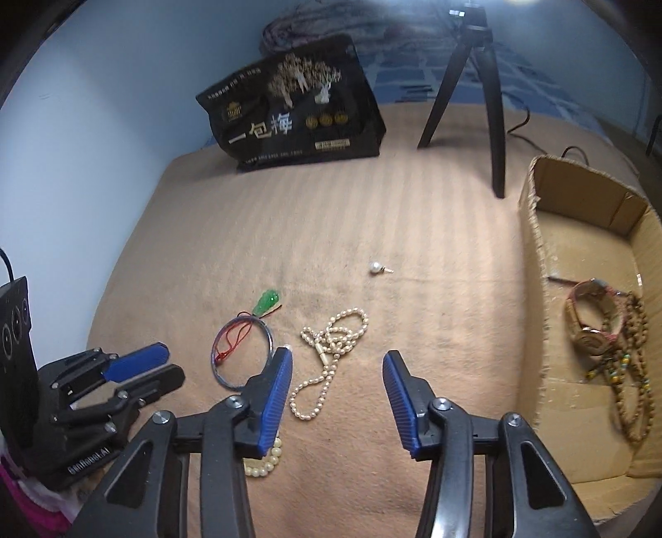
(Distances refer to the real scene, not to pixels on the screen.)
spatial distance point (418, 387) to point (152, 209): 0.588m.
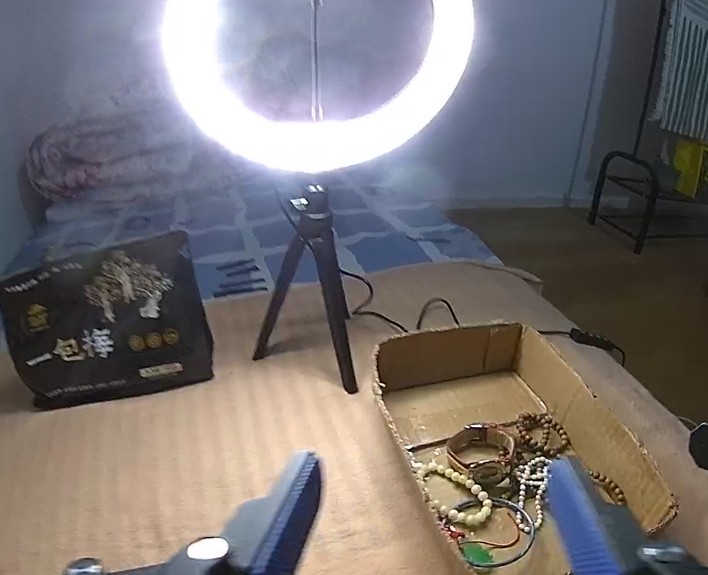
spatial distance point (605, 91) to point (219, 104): 2.163m.
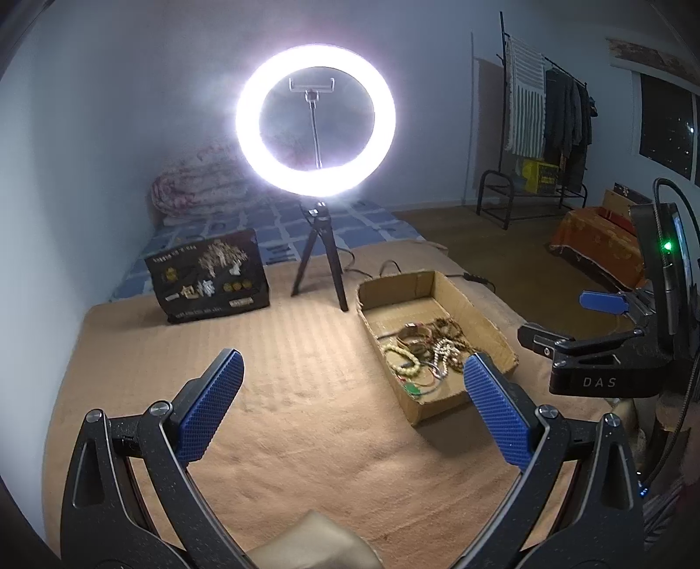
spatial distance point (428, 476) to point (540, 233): 2.047m.
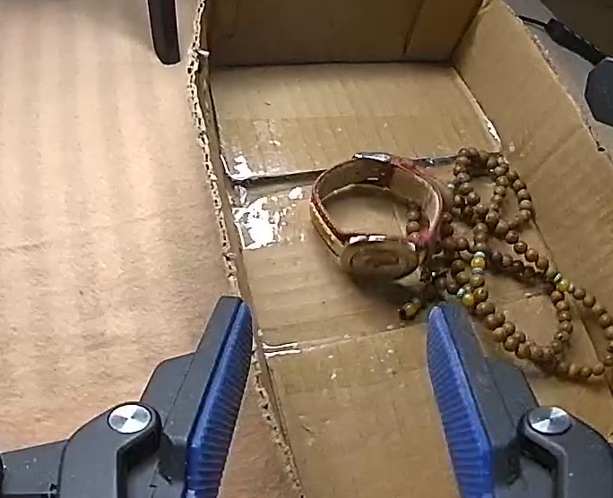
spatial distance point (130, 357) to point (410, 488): 0.122m.
